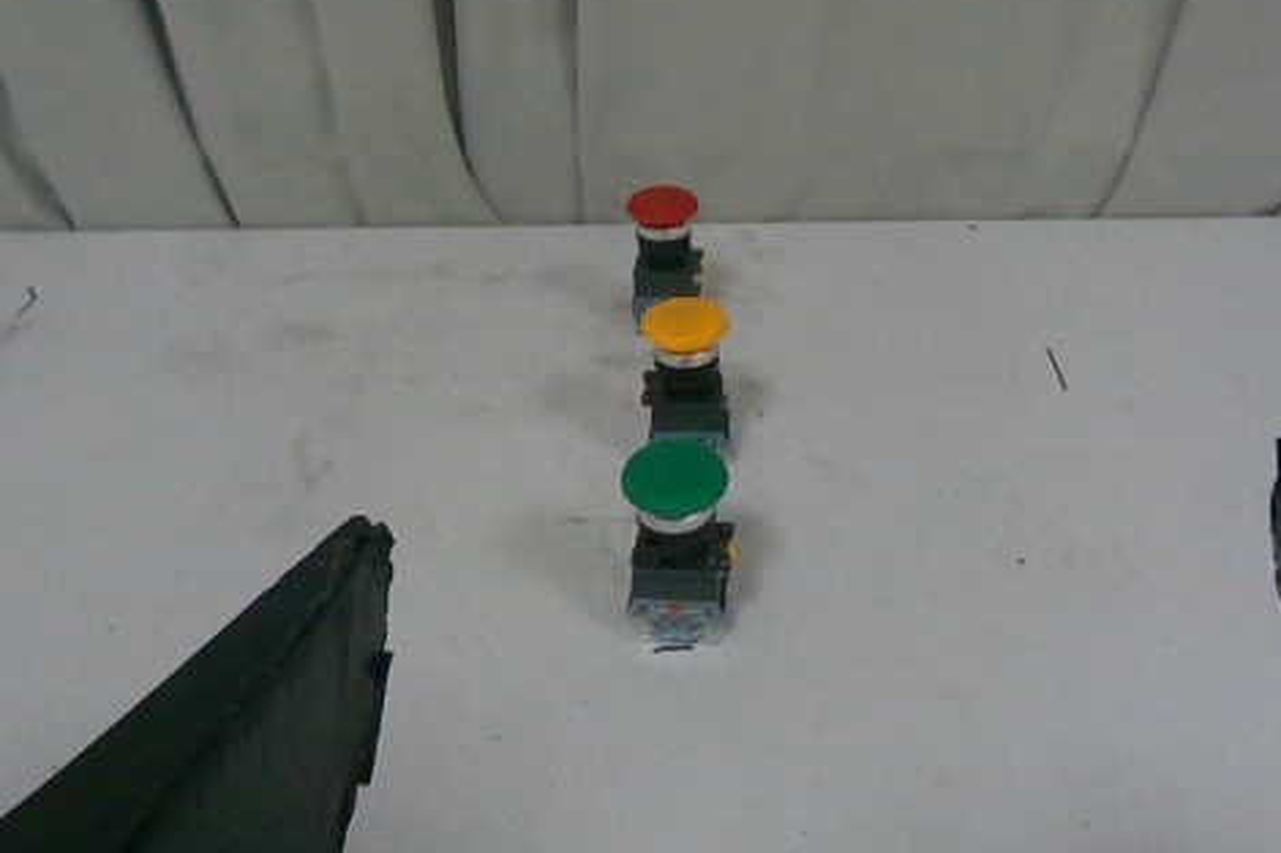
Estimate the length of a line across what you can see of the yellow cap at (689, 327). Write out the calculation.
Physical size ≈ 3.7 cm
Edges: (641, 327), (729, 327)
Apparent size = 729 - 641 = 88 px
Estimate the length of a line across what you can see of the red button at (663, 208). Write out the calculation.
Physical size ≈ 3.7 cm
Edges: (628, 208), (699, 208)
Apparent size = 699 - 628 = 71 px
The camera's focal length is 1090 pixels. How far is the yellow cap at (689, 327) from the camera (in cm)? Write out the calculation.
Distance from the camera = focal length * physical size / apparent size = 1090 * 3.7 / 88 = 45.8 cm
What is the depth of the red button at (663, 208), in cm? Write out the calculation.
Distance from the camera = focal length * physical size / apparent size = 1090 * 3.7 / 71 = 56.8 cm
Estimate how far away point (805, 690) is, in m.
0.394
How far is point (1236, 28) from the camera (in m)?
0.606
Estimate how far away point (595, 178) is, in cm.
67.3
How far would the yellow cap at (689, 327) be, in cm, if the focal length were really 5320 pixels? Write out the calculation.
Distance from the camera = focal length * physical size / apparent size = 5320 * 3.7 / 88 = 223.7 cm
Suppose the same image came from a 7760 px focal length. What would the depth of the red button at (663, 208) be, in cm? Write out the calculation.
Distance from the camera = focal length * physical size / apparent size = 7760 * 3.7 / 71 = 404.4 cm
